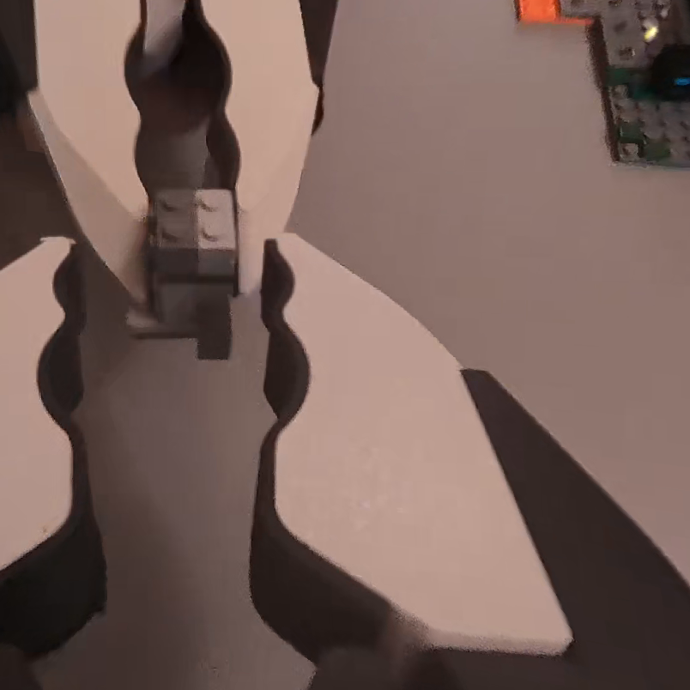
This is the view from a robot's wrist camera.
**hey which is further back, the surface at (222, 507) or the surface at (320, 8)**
The surface at (222, 507)

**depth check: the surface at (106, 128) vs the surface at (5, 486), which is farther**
The surface at (106, 128)

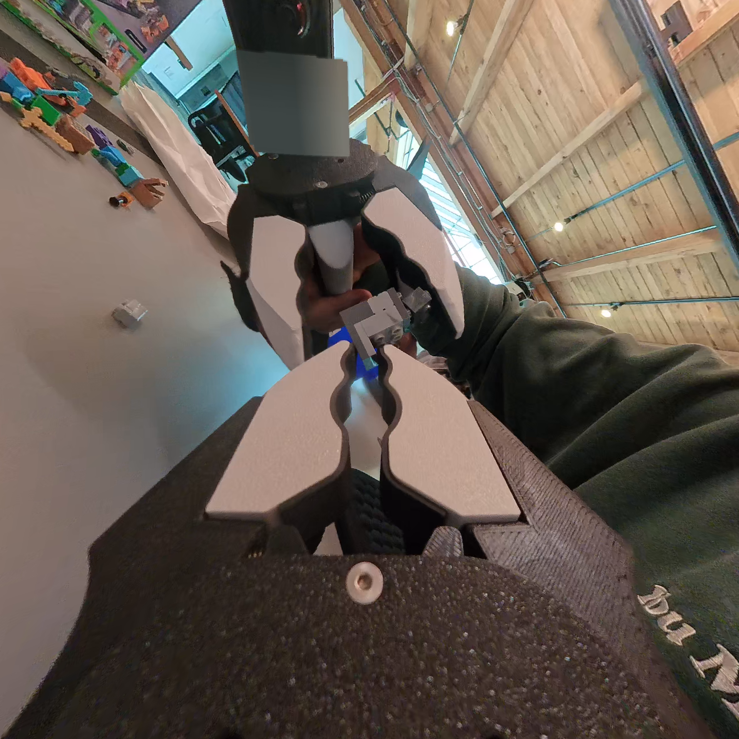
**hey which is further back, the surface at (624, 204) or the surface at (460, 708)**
The surface at (624, 204)

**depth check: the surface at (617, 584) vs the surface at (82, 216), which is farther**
The surface at (82, 216)

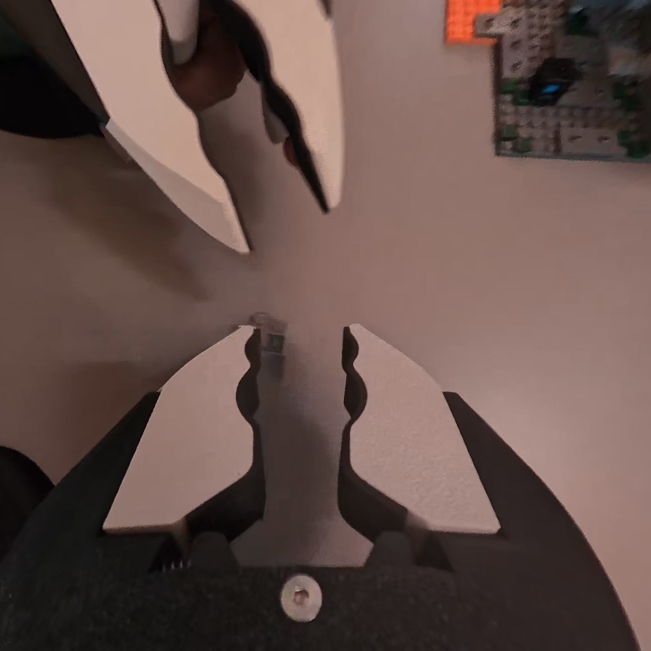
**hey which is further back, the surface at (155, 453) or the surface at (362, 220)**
The surface at (362, 220)

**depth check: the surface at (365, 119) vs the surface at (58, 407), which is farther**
The surface at (365, 119)

